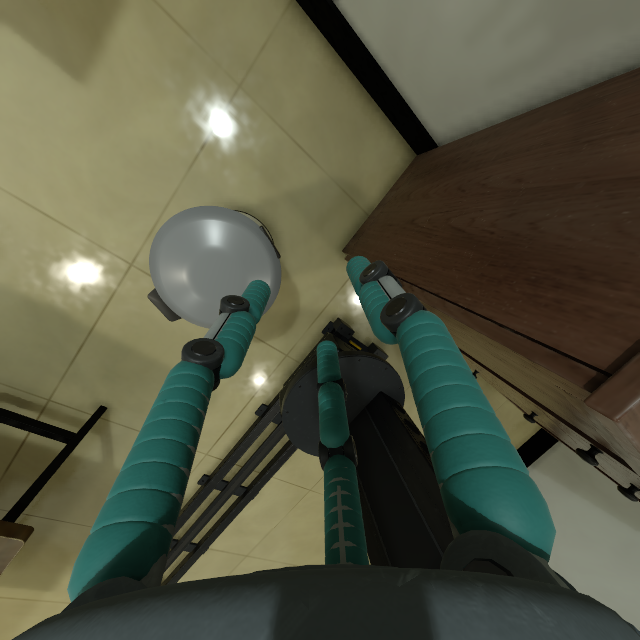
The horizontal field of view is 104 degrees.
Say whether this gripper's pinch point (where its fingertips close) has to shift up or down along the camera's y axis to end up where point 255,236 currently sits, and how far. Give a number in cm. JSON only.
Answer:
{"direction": "up", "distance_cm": 15.5}

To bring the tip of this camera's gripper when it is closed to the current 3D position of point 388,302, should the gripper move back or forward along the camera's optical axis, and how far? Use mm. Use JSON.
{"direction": "back", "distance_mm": 73}

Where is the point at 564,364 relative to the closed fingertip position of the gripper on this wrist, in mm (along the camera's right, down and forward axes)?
(224, 45, 60)

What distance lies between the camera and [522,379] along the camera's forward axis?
17.57 inches

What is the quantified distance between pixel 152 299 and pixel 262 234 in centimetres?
25.6

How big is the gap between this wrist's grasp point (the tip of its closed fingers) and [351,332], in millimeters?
807

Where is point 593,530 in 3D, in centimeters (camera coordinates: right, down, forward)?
(132.8, 102.2, 122.0)

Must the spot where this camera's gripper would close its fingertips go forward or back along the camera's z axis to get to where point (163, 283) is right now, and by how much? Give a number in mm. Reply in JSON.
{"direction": "forward", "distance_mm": 310}

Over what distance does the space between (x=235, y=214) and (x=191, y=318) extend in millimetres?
226

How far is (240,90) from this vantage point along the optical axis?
26.80 inches

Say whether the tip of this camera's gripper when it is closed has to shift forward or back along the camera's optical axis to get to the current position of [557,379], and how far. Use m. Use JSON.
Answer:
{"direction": "forward", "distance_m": 0.074}

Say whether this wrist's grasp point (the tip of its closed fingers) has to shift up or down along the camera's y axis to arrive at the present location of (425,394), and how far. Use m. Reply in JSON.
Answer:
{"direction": "down", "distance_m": 0.023}

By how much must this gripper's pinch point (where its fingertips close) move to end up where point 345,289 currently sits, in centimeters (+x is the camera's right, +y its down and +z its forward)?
(10.1, -11.2, 79.1)

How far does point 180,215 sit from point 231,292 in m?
0.160

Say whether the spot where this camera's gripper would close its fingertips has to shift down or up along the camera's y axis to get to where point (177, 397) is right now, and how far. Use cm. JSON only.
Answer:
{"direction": "down", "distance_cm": 2.8}

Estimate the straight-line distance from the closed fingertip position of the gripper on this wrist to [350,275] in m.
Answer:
0.036

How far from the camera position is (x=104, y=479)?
3.491 ft

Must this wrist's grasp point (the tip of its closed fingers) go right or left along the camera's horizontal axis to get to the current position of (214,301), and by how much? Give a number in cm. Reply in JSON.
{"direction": "left", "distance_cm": 20.5}

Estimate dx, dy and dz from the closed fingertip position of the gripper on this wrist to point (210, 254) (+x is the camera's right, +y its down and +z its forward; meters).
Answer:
(-0.198, -0.116, 0.295)

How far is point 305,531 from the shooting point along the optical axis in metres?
1.483
